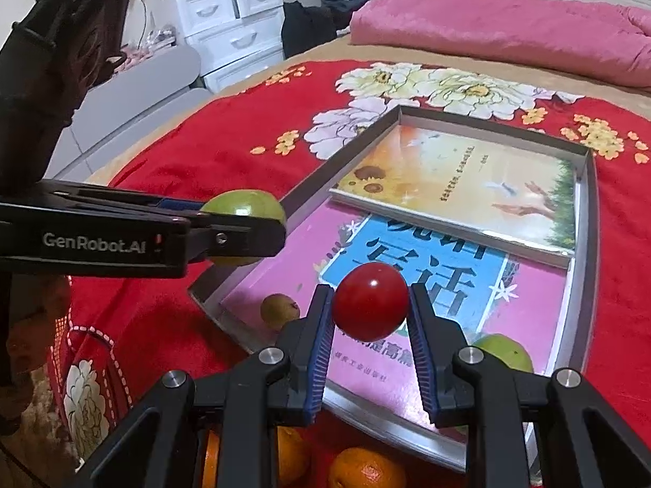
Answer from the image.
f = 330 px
Q1. Estimate the red tomato's real width, not how big it looks in the image. (Unit: m) Number only.
A1. 0.029

